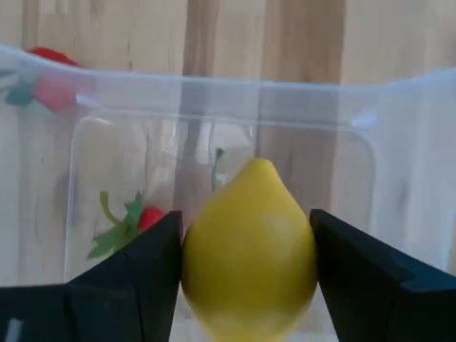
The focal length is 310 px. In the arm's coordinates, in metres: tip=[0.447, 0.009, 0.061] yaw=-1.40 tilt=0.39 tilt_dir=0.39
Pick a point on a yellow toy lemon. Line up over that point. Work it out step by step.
Yellow toy lemon: at (249, 245)
Going straight down, the gripper lands at: (251, 224)
Gap right in the image ≈ 0.000 m
Gap up in the image ≈ -0.001 m
Image right, in the arm's axes = (cos(yaw), sin(yaw)) = (cos(-1.40), sin(-1.40)) = (0.170, -0.985)
Image up, in the arm's axes = (-sin(yaw), cos(yaw)) = (0.985, 0.170)
Move = gap right · image right + gap up · image up = 0.000 · (0.170, -0.985) + (-0.001) · (0.985, 0.170) = (-0.001, 0.000) m
Goal = tip + move = (0.447, 0.009) + (-0.001, 0.000) = (0.446, 0.009) m
Length of the move = √((-0.001)² + 0.000²) = 0.001 m
Lined up before moving (within 0.02 m)? 0.001 < 0.02, so yes
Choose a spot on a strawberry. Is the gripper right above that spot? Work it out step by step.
Strawberry: at (150, 214)
Going straight down, the gripper lands at: (251, 224)
Gap right in the image ≈ -0.057 m
Gap up in the image ≈ -0.004 m
Image right, in the arm's axes = (cos(yaw), sin(yaw)) = (cos(-1.40), sin(-1.40)) = (0.170, -0.985)
Image up, in the arm's axes = (-sin(yaw), cos(yaw)) = (0.985, 0.170)
Move = gap right · image right + gap up · image up = -0.057 · (0.170, -0.985) + (-0.004) · (0.985, 0.170) = (-0.014, 0.055) m
Goal = tip + move = (0.447, 0.009) + (-0.014, 0.055) = (0.433, 0.064) m
Length of the move = √((-0.014)² + 0.055²) = 0.057 m
Lined up (within 0.02 m)? 0.057 ≥ 0.02, so no
